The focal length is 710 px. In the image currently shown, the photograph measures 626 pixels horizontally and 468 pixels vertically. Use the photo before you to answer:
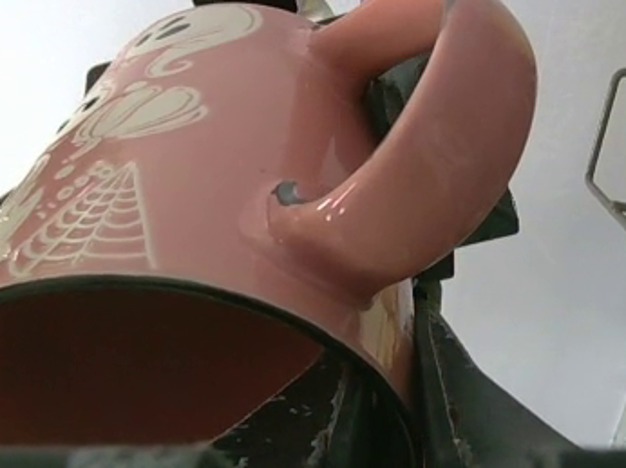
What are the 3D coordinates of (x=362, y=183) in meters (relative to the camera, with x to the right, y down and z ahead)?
(0.007, -0.007, 0.100)

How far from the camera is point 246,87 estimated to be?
0.130 metres

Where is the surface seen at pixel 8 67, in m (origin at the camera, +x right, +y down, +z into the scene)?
(-0.324, -0.179, 0.799)

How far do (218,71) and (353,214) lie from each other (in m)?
0.049

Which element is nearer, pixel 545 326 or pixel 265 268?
pixel 265 268

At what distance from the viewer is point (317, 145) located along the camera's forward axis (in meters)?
0.125

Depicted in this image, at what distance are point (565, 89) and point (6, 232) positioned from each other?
2.313ft

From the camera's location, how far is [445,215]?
100 millimetres

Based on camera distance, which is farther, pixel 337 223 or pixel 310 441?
pixel 337 223

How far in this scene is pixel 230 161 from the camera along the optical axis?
114 millimetres

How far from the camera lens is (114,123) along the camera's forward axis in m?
0.126

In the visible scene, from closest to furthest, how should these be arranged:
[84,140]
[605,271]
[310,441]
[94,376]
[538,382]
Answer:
[310,441]
[84,140]
[94,376]
[605,271]
[538,382]

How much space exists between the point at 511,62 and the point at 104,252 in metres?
0.063

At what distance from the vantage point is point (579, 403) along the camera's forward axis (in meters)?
0.871

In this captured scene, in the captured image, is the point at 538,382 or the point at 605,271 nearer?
the point at 605,271

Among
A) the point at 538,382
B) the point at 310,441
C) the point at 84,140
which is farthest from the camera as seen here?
the point at 538,382

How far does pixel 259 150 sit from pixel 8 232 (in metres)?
0.040

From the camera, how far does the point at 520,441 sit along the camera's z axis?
76 mm

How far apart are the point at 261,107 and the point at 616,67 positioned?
0.685 m

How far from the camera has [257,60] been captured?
13.8 centimetres

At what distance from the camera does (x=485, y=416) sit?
0.280 ft

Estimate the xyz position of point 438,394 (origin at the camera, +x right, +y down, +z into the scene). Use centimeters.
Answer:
(1.7, 2.2, 9.5)
